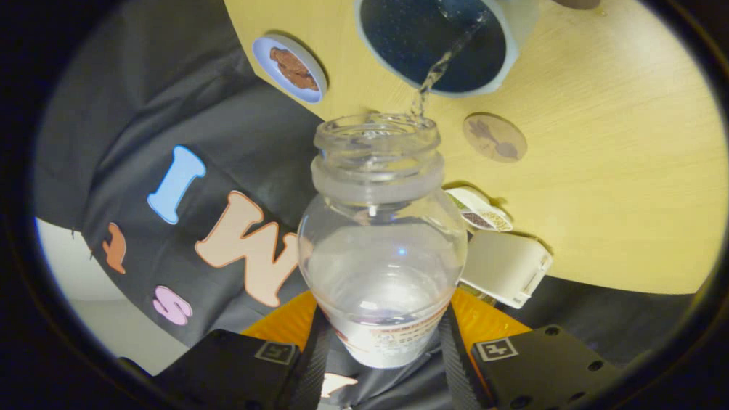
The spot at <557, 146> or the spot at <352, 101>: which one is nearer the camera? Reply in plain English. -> Between the spot at <352, 101> and the spot at <557, 146>, the nearer to the camera turns out to be the spot at <557, 146>.
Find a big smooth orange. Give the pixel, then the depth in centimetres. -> I'd need a view that shows the big smooth orange, and this one doesn't.
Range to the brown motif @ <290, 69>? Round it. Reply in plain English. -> In camera coordinates, the brown motif @ <290, 69> has a depth of 36 centimeters.
